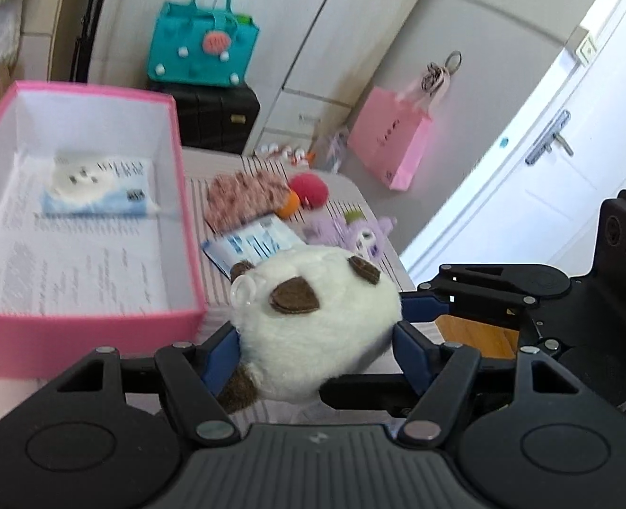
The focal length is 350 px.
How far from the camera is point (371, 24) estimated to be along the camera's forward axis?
3.625 ft

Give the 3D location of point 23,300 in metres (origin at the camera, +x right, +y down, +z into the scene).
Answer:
(-0.260, 0.043, 0.237)

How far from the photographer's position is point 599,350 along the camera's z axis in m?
0.121

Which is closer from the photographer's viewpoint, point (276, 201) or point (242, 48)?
point (276, 201)

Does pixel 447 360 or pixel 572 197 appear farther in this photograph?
pixel 572 197

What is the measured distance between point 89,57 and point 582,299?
126.6cm

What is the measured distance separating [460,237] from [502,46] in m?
0.661

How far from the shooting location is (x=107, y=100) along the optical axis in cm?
32.6

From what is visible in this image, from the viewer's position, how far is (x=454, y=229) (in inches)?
43.81

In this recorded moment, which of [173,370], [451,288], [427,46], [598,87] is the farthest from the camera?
[427,46]

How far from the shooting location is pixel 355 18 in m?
1.067

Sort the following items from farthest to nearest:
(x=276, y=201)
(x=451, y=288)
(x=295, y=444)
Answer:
(x=276, y=201), (x=451, y=288), (x=295, y=444)

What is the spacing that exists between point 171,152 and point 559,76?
982 mm

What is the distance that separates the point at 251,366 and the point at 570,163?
1.308m

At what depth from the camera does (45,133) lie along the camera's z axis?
31.6cm

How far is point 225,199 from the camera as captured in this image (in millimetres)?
418

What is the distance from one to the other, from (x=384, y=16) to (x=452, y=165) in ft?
2.125

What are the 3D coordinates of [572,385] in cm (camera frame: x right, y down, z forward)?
(6.5, 3.3, 6.6)

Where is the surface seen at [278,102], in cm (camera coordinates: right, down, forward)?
(-13.4, -58.2, 127.0)

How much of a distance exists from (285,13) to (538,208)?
1.152 meters

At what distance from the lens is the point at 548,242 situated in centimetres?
135.2

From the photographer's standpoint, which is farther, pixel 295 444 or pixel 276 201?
pixel 276 201

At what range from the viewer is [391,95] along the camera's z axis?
1126 mm
